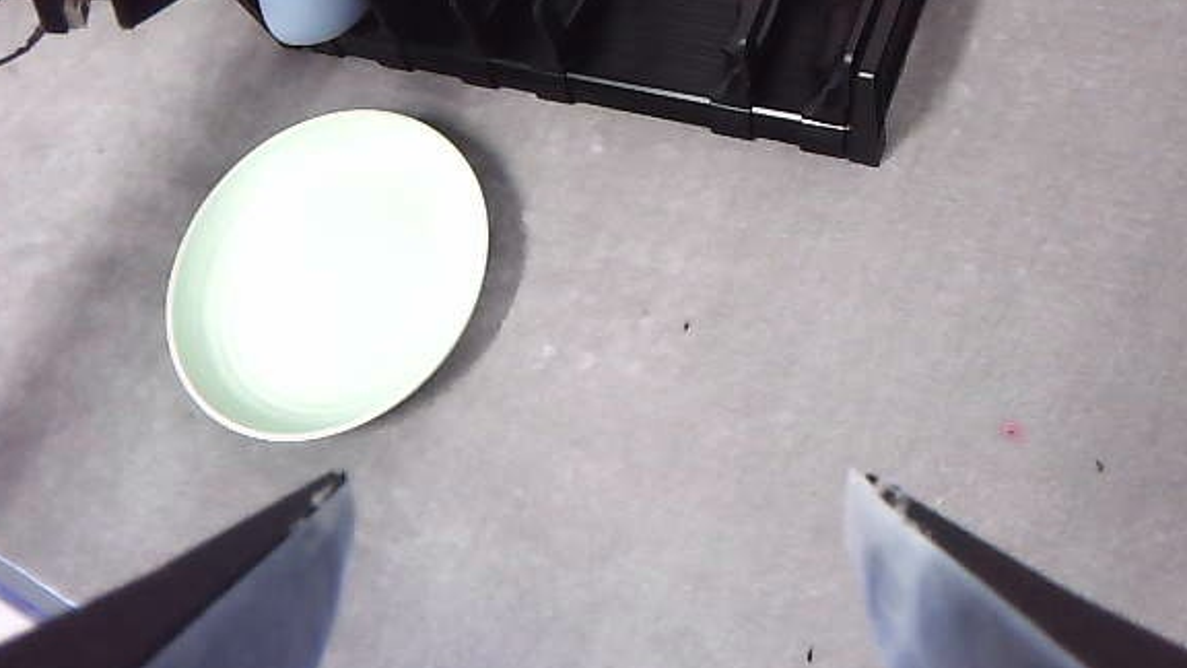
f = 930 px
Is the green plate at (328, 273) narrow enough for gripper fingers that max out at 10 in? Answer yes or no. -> Yes.
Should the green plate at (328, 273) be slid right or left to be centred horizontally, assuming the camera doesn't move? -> Right.
